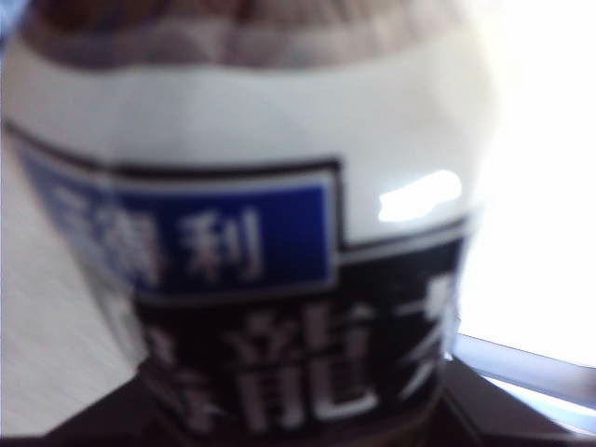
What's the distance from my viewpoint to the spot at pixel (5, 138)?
About 17.5 cm

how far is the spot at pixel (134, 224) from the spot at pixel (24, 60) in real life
About 7.7 cm

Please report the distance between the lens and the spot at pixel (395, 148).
About 20.6 cm

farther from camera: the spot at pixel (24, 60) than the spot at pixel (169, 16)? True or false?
False

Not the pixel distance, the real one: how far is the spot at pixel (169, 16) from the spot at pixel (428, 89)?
About 14.8 cm

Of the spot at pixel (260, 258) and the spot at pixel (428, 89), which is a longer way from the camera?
The spot at pixel (428, 89)

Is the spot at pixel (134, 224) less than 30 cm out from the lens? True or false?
True

